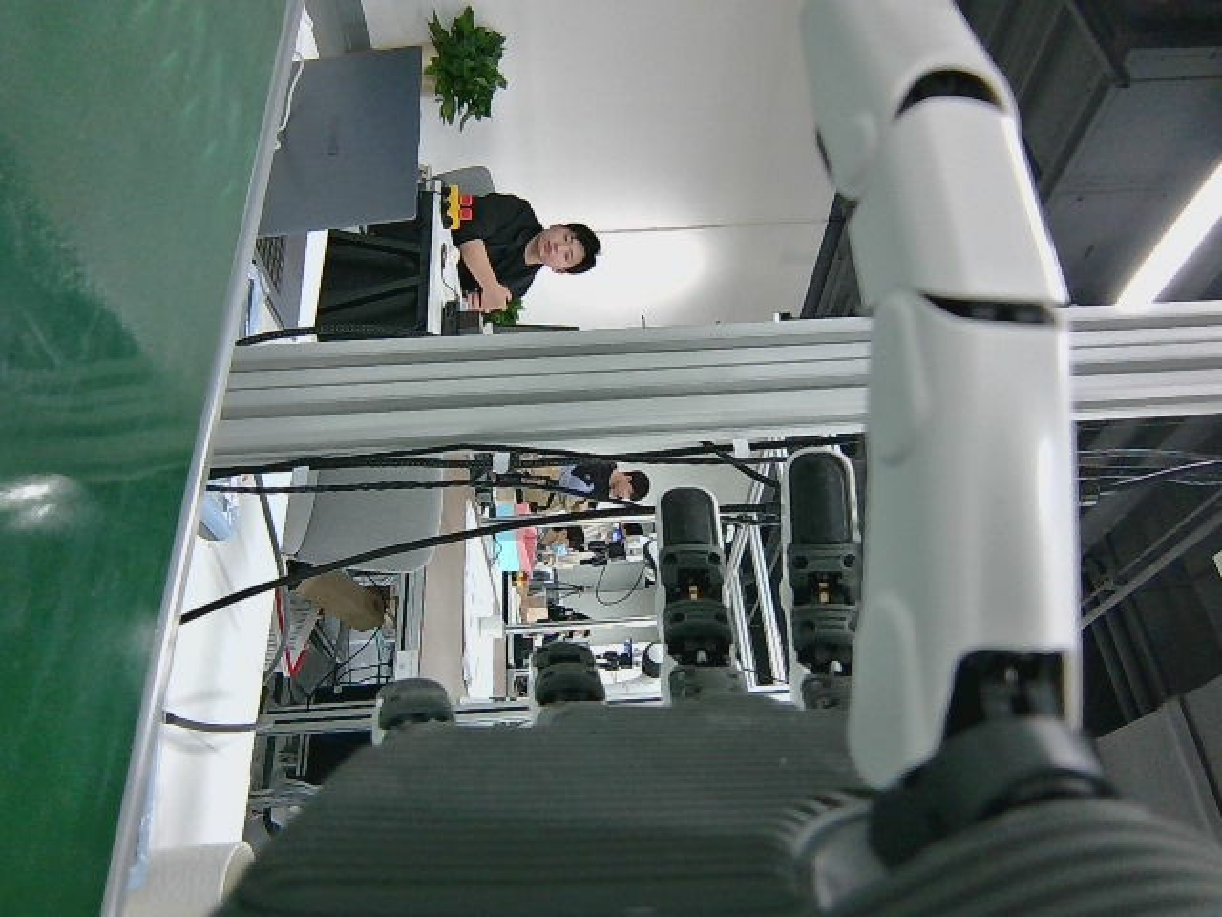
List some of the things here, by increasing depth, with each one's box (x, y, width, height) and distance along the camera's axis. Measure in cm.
aluminum profile beam: [214, 302, 1008, 164]; 46.9 cm
gray partition panel: [260, 48, 162, 187]; 115.2 cm

